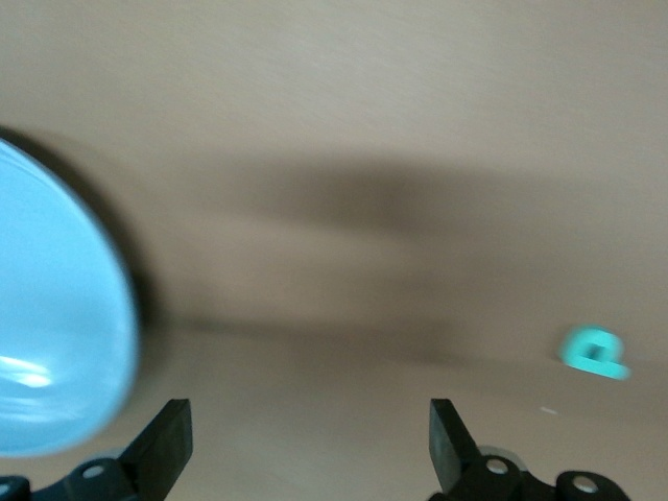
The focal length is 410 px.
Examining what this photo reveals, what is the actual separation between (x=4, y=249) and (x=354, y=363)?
204 millimetres

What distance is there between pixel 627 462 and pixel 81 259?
0.340 metres

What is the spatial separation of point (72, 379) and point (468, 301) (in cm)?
23.5

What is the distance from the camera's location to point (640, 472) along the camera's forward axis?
0.247 m

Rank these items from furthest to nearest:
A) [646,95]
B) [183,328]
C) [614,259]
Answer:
[183,328] > [614,259] > [646,95]

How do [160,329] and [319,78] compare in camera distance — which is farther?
[160,329]

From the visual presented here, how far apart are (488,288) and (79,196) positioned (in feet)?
0.733

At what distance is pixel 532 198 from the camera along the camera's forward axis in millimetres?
199

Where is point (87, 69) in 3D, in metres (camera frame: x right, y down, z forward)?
(-0.121, -0.090, 0.193)

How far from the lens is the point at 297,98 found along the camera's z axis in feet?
0.629

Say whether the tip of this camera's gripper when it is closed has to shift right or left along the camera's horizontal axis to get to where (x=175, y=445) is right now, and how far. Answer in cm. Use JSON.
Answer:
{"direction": "left", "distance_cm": 4.4}

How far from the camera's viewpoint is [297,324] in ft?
0.753

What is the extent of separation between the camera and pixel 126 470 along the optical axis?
0.108 metres

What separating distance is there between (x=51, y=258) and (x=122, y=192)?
0.182 ft

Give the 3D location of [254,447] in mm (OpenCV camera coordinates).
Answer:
(-54, 124, 260)

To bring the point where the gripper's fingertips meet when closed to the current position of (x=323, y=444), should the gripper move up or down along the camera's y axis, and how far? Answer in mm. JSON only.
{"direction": "down", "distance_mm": 58}

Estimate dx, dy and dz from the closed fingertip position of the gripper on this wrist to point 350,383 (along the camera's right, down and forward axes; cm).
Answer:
(1.8, 1.4, 7.6)

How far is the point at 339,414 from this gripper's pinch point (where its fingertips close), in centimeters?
9.2

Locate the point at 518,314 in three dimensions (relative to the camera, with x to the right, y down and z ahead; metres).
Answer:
(0.099, 0.033, 0.220)

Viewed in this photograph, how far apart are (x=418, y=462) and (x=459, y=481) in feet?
0.567

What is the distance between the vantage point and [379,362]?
23.4 centimetres

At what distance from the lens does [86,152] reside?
0.206 m

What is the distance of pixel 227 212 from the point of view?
0.211 meters

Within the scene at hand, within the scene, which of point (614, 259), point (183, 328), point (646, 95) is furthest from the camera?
point (183, 328)

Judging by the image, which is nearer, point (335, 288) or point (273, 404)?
point (335, 288)

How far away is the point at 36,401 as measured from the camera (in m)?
0.246
